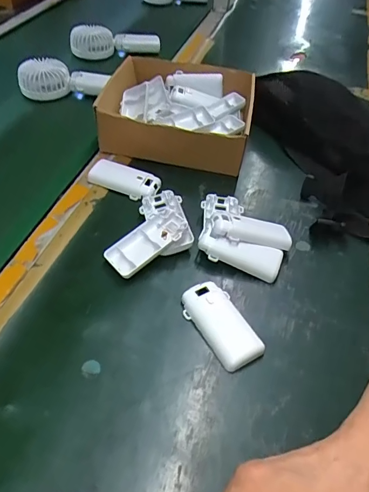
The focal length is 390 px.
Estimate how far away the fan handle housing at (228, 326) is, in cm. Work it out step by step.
Edge pixels: (193, 286), (248, 363)
True size ≈ 9.4 cm
Size in pixels = sqrt((248 - 193)^2 + (363 - 286)^2) = 95 px
Depth = focal length * true size / size in pixels = 390 * 9.4 / 95 = 38.6 cm
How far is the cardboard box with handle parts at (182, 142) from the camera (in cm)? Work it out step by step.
Edge pixels: (95, 100), (250, 129)
True size ≈ 23.8 cm
Size in pixels = sqrt((250 - 95)^2 + (129 - 100)^2) = 158 px
Depth = focal length * true size / size in pixels = 390 * 23.8 / 158 = 58.7 cm
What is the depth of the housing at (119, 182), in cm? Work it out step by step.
Edge pixels: (90, 169), (157, 192)
True size ≈ 9.4 cm
Size in pixels = sqrt((157 - 90)^2 + (192 - 169)^2) = 71 px
Depth = focal length * true size / size in pixels = 390 * 9.4 / 71 = 51.6 cm
